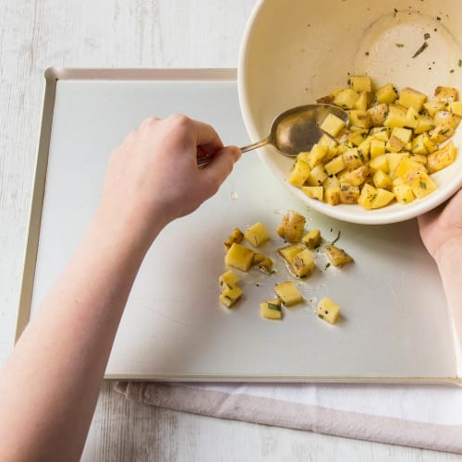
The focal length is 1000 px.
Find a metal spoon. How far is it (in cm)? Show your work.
Position in the image: (294, 130)
Opposite edges: (198, 165), (344, 112)
Size in pixels = √((344 - 198)² + (165 - 112)²) = 155 px
Physical size ≈ 13.9 cm
Depth = focal length · physical size / size in pixels = 1000 · 13.9 / 155 = 89.7 cm
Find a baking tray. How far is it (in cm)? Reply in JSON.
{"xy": [193, 253], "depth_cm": 90.1}
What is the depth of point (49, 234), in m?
0.91
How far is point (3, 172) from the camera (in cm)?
95.1
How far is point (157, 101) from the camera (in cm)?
95.8
